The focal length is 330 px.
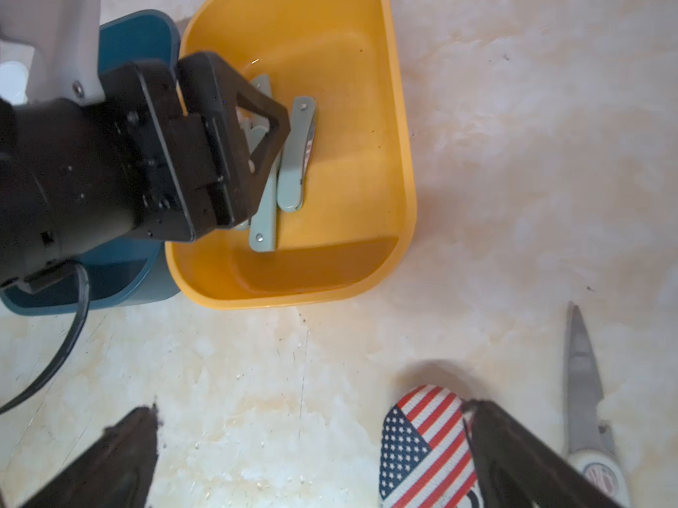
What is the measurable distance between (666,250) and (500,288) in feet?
0.311

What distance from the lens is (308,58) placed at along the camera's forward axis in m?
0.302

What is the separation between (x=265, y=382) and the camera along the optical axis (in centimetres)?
24.7

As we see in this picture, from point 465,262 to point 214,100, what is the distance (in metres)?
0.188

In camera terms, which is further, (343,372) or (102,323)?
(102,323)

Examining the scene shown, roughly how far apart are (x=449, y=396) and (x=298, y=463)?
0.373 feet

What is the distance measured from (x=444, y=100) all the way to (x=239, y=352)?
24.9 cm

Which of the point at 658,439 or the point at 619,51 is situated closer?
the point at 658,439

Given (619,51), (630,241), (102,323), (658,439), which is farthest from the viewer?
(102,323)

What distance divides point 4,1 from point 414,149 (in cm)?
24.0

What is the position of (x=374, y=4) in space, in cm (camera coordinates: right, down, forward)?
(2.6, -17.7, 24.9)

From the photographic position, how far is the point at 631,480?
0.648 feet

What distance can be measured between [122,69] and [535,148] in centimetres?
25.8

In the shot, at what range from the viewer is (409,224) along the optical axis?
0.185 meters

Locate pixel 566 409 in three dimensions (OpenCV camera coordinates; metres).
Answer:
(0.134, 0.086, 0.210)

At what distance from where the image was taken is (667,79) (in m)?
0.242

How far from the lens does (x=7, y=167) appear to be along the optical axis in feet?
0.307

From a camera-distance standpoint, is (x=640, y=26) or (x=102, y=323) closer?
(x=640, y=26)

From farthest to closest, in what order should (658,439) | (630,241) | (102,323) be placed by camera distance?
(102,323) → (630,241) → (658,439)

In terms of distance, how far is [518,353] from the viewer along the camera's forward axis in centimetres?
22.1

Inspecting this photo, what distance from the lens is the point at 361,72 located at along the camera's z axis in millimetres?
288

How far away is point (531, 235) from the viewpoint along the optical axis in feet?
0.772

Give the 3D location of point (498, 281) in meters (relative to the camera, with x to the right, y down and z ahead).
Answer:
(0.106, 0.017, 0.233)
